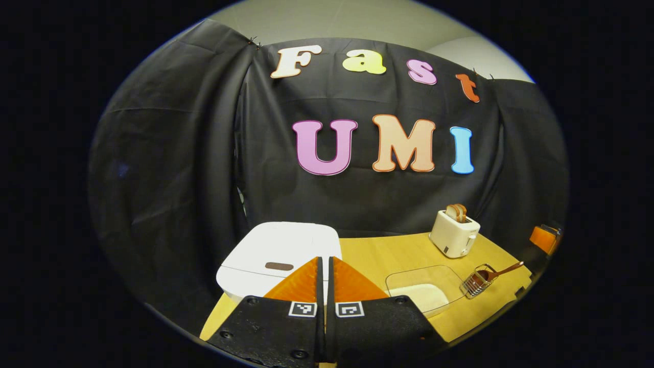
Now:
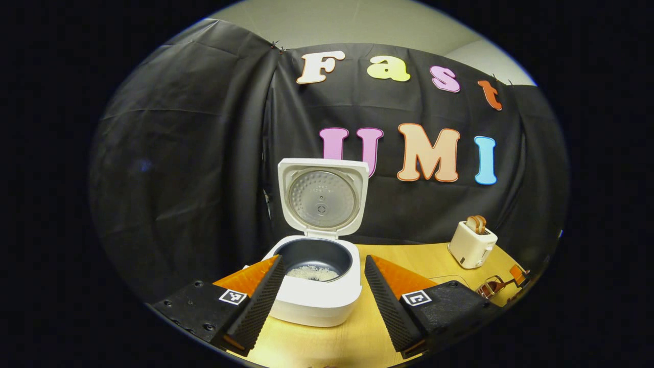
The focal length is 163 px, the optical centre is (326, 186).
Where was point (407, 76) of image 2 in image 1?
[383, 69]
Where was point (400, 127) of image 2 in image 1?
[375, 118]
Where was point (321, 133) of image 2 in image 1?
[294, 126]
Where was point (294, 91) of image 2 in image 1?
[267, 86]
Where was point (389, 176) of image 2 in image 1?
[364, 167]
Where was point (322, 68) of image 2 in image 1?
[297, 62]
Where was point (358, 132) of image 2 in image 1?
[332, 124]
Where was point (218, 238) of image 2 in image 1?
[196, 240]
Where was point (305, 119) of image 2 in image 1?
[278, 113]
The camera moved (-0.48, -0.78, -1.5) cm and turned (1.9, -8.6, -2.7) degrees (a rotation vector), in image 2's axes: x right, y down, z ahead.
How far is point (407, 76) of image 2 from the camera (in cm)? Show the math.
In image 1: (383, 69)
Lens distortion: too large to triangulate
Estimated depth ≈ 60.7 cm
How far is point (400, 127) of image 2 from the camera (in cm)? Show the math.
In image 1: (375, 118)
Lens distortion: too large to triangulate
Estimated depth ≈ 67.9 cm
